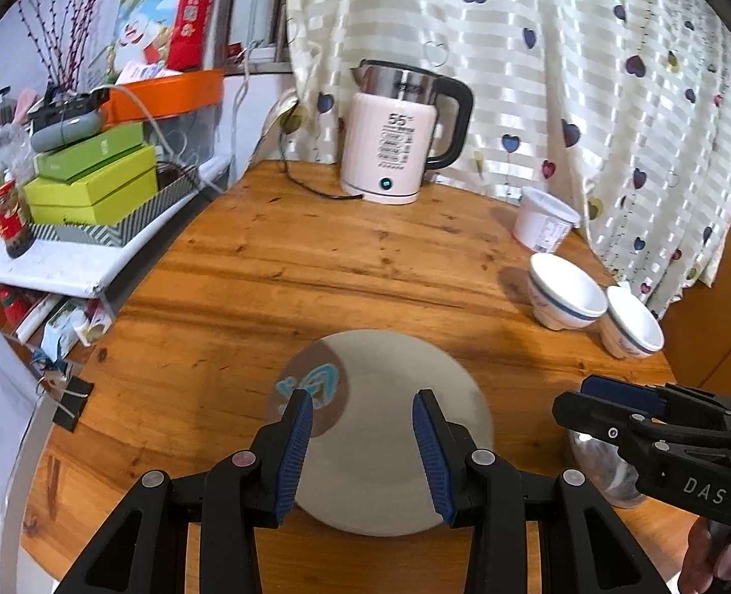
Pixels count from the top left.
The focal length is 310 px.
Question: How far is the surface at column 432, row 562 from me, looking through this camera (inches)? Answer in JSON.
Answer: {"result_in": 5.6}

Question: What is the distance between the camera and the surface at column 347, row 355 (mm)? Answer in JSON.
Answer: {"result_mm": 223}

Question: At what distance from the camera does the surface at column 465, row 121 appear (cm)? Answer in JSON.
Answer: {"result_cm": 46.6}

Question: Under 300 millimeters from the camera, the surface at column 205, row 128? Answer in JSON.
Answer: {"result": false}

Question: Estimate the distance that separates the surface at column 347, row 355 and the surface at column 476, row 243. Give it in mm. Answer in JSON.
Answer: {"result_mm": 322}

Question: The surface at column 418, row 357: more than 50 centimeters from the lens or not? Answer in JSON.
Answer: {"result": false}

